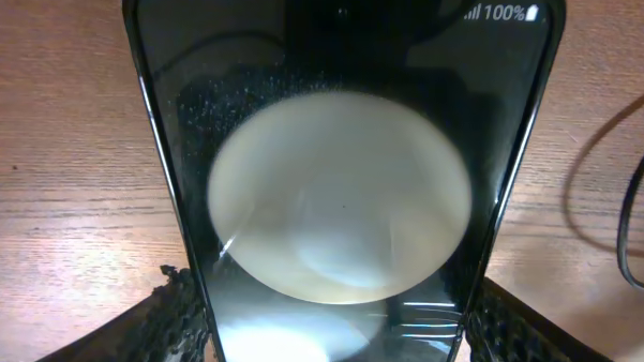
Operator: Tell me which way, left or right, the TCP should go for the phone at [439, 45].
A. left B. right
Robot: B. right
